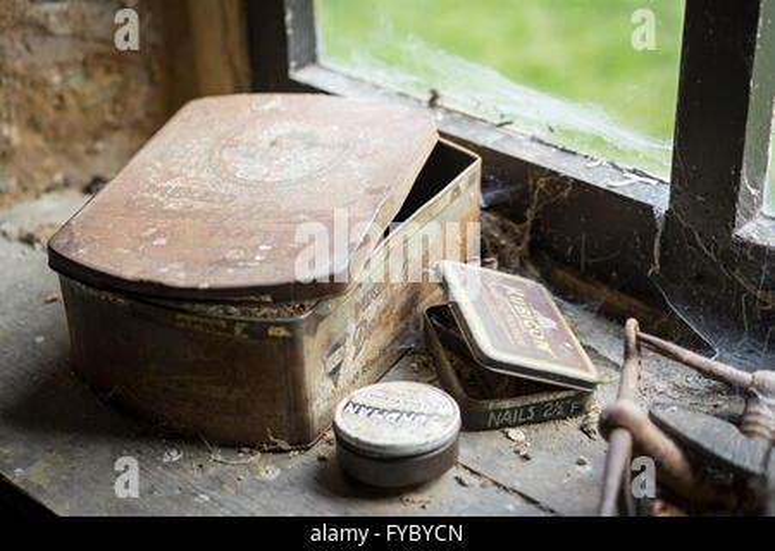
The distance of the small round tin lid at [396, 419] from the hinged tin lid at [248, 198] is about 0.16 meters.
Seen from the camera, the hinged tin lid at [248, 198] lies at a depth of 0.85 meters.
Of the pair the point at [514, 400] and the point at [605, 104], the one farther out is the point at [605, 104].
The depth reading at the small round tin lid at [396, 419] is 0.78 meters.
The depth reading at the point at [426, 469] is 0.77 meters.
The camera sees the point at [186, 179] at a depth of 0.87 meters.
